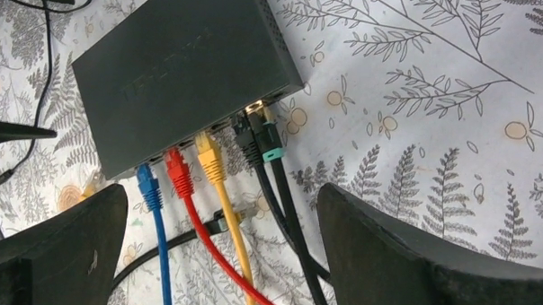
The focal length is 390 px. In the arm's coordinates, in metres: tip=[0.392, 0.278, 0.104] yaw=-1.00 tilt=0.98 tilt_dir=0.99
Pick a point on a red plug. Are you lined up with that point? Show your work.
Red plug: at (179, 174)
Spot straight below the gripper: (311, 171)
Gap right in the picture ≈ -0.086 m
Gap up in the picture ≈ -0.004 m
Picture right, in the arm's axes = (cos(yaw), sin(yaw)) = (cos(-1.00), sin(-1.00)) = (0.540, -0.841)
Picture up, in the arm's axes = (-sin(yaw), cos(yaw)) = (0.841, 0.540)
Move = gap right × picture right + gap up × picture up = -0.086 × (0.540, -0.841) + (-0.004) × (0.841, 0.540) = (-0.050, 0.070) m
Goal = tip + move = (0.392, 0.278) + (-0.050, 0.070) = (0.342, 0.348) m
Distance to move = √((-0.050)² + 0.070²) = 0.086 m
Lined up (within 0.02 m)? 0.086 ≥ 0.02, so no
